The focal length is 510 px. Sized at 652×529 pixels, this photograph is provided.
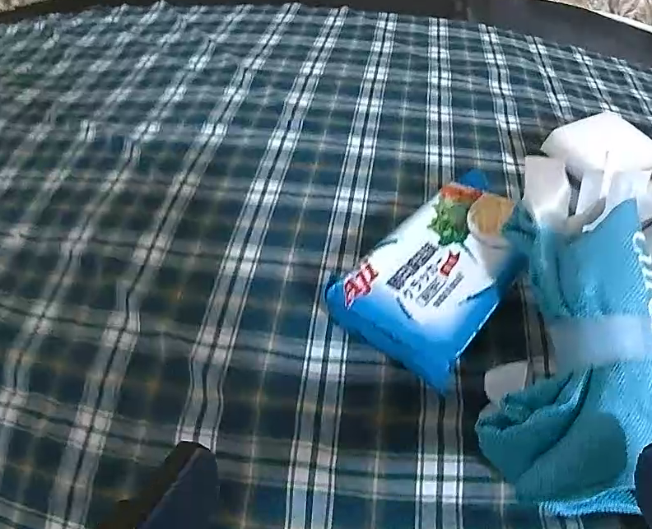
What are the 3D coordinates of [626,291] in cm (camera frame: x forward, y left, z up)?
(12.1, -8.1, -0.7)

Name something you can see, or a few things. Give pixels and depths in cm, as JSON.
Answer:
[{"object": "plaid table", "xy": [98, 247], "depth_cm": 20.1}, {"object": "blue wipes pack", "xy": [419, 288], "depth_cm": 16.2}, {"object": "rolled teal towel", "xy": [600, 370], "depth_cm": 11.6}]

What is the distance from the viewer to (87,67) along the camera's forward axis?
1.014ft

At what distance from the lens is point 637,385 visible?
11.2 cm

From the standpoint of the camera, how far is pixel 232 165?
0.235m

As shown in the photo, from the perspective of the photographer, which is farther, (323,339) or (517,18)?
(517,18)

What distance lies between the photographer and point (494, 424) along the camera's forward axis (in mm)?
128

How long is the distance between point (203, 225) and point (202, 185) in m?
0.026

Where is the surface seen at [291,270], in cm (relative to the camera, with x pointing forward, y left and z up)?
(19.4, 1.3, -0.2)

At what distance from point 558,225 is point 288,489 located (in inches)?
4.45

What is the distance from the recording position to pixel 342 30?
13.19 inches

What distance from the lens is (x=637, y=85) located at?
1.032 ft

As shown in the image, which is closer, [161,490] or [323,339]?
[161,490]

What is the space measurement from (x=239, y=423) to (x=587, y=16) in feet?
1.444

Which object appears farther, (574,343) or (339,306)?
(339,306)

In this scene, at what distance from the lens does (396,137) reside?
24.9 cm

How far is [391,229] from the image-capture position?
0.208 meters

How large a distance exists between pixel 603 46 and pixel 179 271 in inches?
14.79
